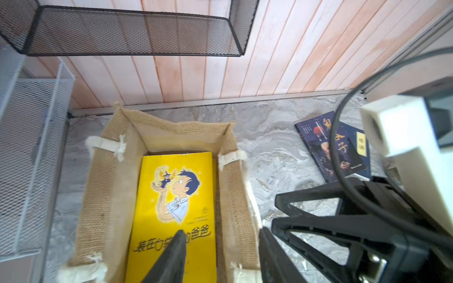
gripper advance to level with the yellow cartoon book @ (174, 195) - 16.5 centimeters
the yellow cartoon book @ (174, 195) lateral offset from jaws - 9.0 centimeters to the left
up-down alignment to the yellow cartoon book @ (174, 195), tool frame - 12.8 centimeters down
